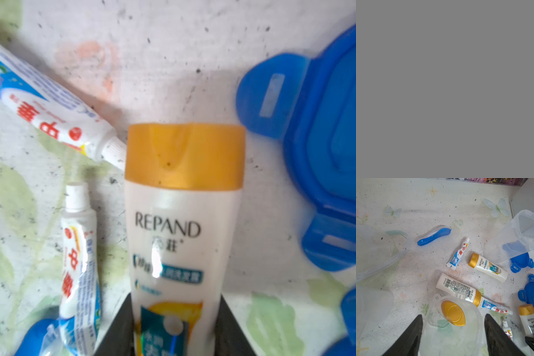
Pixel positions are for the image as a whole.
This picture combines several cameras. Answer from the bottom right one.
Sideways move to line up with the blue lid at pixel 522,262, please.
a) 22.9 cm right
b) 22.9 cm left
a) 22.9 cm right

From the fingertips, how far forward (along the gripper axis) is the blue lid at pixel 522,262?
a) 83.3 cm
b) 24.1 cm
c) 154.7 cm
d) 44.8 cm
b) 24.1 cm

